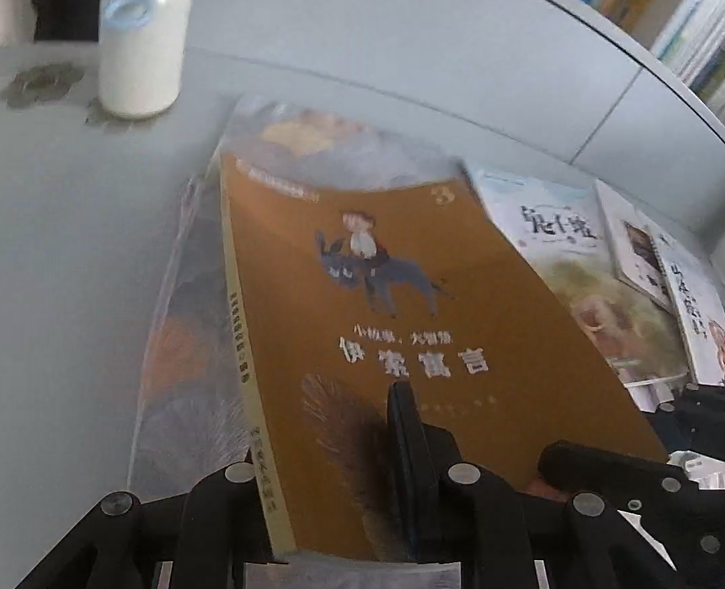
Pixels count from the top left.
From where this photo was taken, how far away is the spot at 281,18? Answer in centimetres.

Looks like 30.6 cm.

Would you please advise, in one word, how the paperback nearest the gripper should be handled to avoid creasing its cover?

Gently

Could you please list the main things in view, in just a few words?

Books, a white cylindrical object, a grey surface, black gripper

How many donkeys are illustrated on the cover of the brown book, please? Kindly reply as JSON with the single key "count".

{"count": 1}

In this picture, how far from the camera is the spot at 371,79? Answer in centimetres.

Depth: 36.6 cm.

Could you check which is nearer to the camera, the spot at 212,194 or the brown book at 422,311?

It's the brown book at 422,311.

